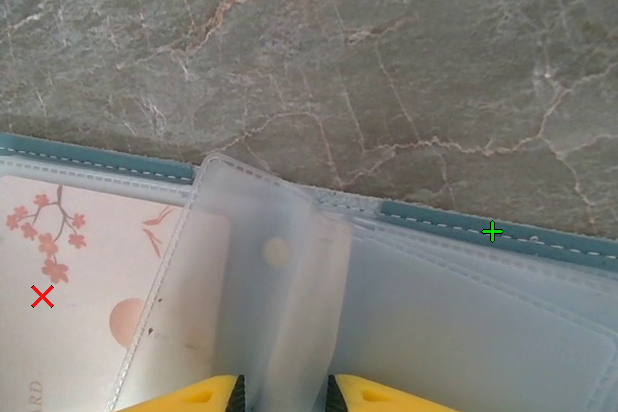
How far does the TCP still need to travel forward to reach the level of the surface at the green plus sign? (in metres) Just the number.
0.005
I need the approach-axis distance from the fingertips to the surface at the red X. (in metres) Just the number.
0.013
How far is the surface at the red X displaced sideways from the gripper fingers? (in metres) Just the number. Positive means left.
0.059
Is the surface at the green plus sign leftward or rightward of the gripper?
right
